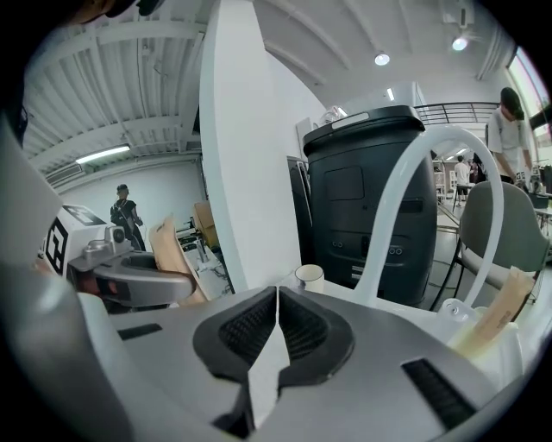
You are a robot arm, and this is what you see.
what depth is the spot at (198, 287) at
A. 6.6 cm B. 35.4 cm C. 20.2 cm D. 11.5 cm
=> D.
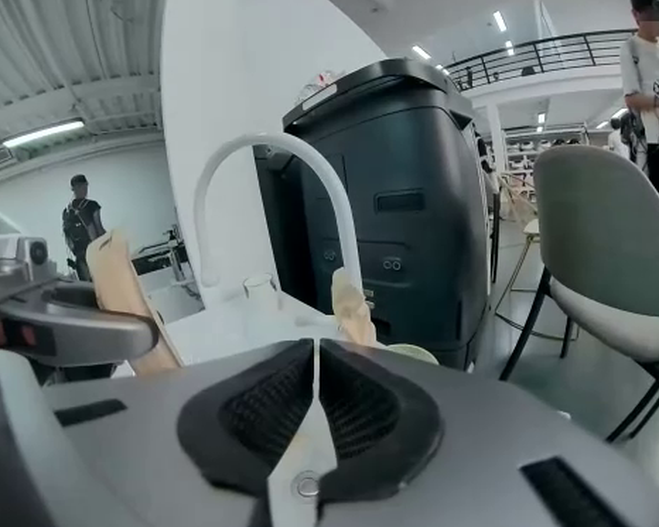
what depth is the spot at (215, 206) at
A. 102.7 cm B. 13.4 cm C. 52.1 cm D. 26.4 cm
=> C.
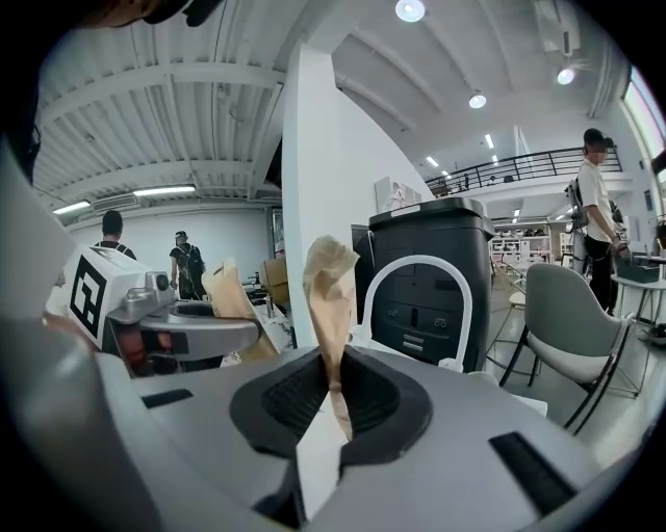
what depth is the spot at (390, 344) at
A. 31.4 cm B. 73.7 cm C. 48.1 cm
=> B.
